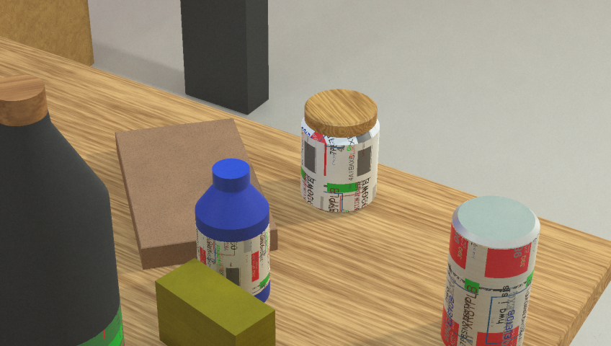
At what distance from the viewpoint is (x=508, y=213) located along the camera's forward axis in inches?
33.84

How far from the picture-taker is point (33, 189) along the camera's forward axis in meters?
0.632

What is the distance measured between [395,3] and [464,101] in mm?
523

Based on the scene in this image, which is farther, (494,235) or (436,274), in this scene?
(436,274)

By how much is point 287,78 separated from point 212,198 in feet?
5.628

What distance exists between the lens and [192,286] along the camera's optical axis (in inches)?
34.59

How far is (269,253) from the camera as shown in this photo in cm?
94.3

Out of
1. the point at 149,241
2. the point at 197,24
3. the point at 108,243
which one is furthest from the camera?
the point at 197,24

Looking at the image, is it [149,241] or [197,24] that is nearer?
[149,241]

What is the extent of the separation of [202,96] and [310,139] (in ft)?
4.912

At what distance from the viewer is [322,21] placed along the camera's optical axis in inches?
112.40

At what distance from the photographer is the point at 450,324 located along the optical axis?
0.891 m

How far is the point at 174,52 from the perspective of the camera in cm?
270.3

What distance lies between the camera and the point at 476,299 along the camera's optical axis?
33.84 inches

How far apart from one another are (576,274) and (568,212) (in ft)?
3.953

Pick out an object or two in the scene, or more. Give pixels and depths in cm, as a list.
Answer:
- can (489, 272): 84.3 cm
- block (210, 310): 85.5 cm

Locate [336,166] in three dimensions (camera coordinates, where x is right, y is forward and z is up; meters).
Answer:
(0.028, 1.032, 0.006)

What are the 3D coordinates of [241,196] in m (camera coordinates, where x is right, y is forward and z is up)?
(-0.051, 0.901, -0.019)
